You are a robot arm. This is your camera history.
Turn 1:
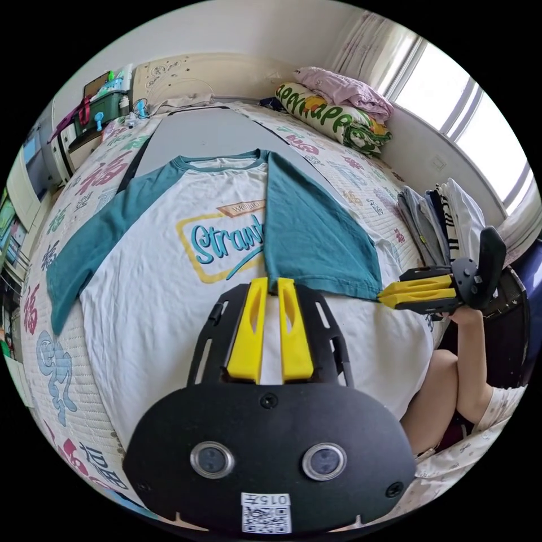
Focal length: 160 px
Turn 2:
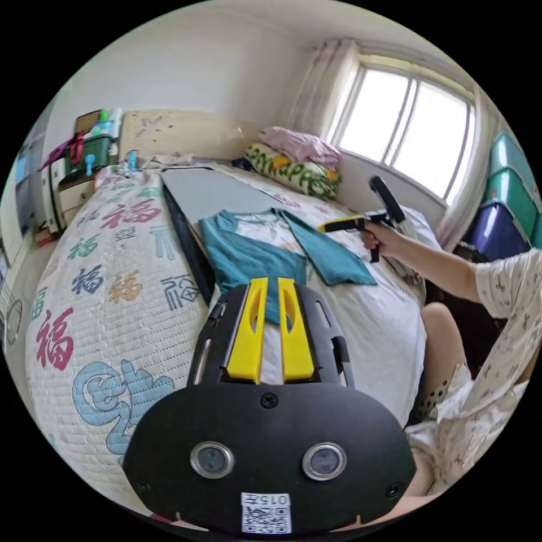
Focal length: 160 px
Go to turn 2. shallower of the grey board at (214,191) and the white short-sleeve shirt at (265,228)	The white short-sleeve shirt.
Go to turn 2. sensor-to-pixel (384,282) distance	21 inches.
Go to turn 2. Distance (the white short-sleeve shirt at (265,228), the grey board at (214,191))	18 inches.
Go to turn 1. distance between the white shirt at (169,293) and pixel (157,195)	9 inches.
